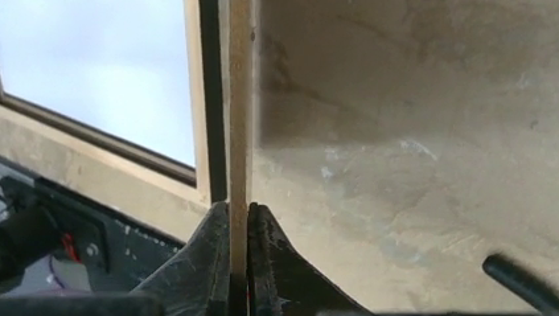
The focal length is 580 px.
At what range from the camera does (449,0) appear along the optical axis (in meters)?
0.31

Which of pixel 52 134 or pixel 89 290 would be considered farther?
pixel 89 290

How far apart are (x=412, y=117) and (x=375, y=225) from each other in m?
0.09

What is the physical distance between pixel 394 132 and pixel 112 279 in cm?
42.9

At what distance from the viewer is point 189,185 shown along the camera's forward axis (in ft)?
1.56

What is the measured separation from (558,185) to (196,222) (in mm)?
308

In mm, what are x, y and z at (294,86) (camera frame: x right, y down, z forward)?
(9, -49, 392)

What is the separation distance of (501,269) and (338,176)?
117mm

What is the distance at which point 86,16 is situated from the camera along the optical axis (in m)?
0.49

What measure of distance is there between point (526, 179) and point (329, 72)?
5.20 inches

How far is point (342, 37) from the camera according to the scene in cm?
35.4

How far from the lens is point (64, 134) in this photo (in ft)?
1.83

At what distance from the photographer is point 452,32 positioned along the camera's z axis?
31.4 centimetres

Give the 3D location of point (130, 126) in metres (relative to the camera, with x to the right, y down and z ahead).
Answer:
(-0.136, -0.029, 0.515)

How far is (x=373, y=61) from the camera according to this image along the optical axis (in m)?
0.35

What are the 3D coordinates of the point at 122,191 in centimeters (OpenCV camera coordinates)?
(-15.9, 3.3, 57.3)

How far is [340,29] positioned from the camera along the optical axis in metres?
0.35

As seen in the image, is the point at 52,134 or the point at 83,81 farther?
the point at 52,134

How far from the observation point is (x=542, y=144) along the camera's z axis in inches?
12.31

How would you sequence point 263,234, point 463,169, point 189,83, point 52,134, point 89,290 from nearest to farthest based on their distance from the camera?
1. point 263,234
2. point 463,169
3. point 189,83
4. point 52,134
5. point 89,290

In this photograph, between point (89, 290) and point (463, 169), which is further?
point (89, 290)

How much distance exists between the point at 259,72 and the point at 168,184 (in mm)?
146

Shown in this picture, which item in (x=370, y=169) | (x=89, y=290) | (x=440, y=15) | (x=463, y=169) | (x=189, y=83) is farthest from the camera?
(x=89, y=290)
